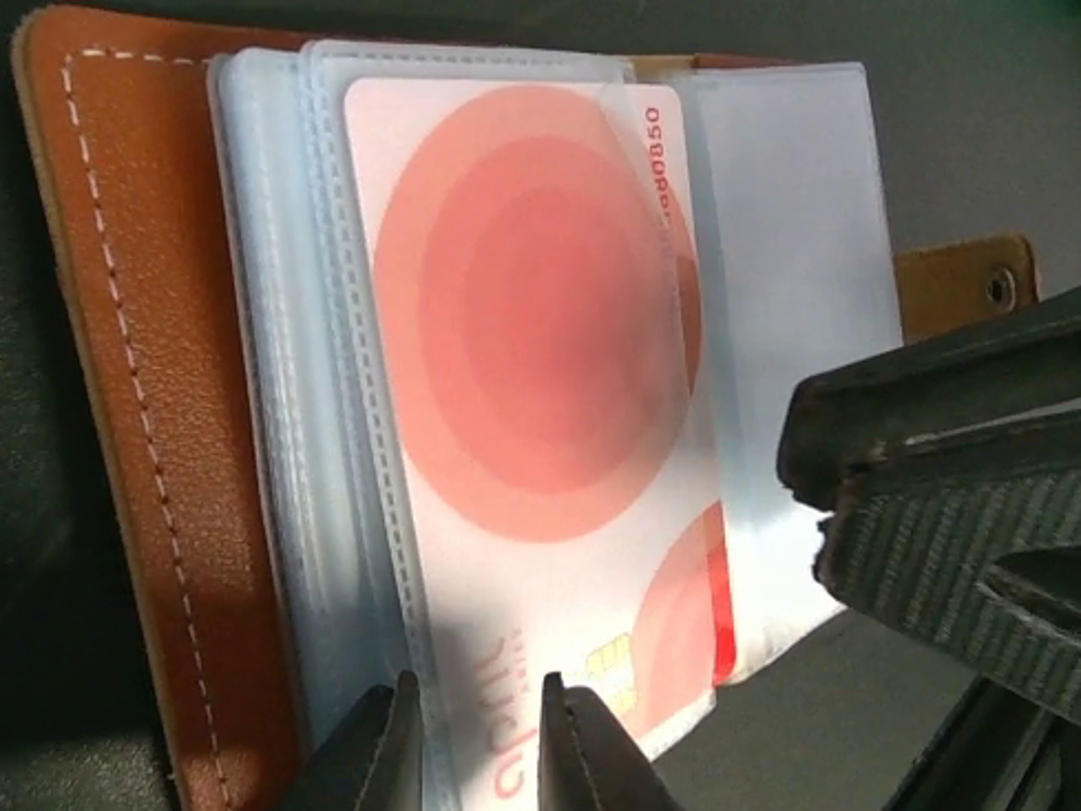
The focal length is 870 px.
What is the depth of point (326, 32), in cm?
9.8
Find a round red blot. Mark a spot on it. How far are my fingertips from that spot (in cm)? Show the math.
Where the fingertips would meet: at (479, 728), depth: about 9.6 cm
Round red blot: at (529, 297), depth: about 10.2 cm
Forward = object depth - fingertip depth = 10.2 - 9.6 = 0.6 cm
Right of the fingertips: about 0.6 cm
Down from the fingertips: about -4.9 cm
Total distance = sqrt(forward^2 + right^2 + down^2) = sqrt(0.6^2 + 0.6^2 + (-4.9)^2) = 5.0 cm
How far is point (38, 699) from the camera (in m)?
0.079
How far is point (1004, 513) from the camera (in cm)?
8.4
